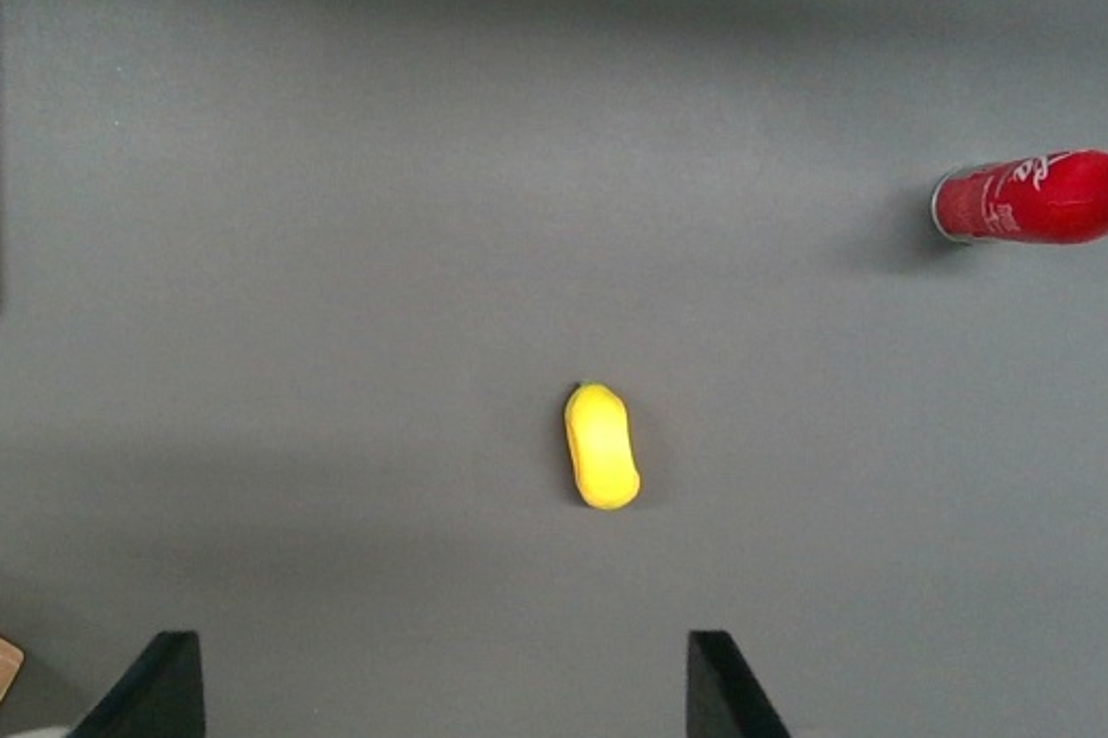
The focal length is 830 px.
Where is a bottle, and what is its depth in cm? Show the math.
Pixel: (1059, 197)
Edge pixels: (1045, 157), (1045, 242)
Apparent span = 242 - 157 = 85 px
Physical span ≈ 4.8 cm
Depth = focal length × physical span / apparent span = 830 × 4.8 / 85 = 46.9 cm
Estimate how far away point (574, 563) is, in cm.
59.7
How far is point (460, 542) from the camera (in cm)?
59.5
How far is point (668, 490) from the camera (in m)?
0.589
